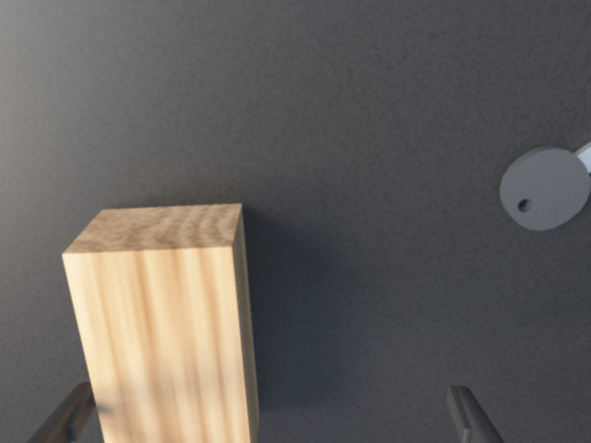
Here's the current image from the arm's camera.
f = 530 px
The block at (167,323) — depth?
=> 5.1 inches from the camera.
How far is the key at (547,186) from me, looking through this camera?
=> I'd say 5.7 inches.
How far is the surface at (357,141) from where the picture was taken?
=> The camera is 5.6 inches from the surface at (357,141).
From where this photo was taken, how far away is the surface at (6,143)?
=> Depth: 5.6 inches.
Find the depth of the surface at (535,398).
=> The camera is 6.9 inches from the surface at (535,398).
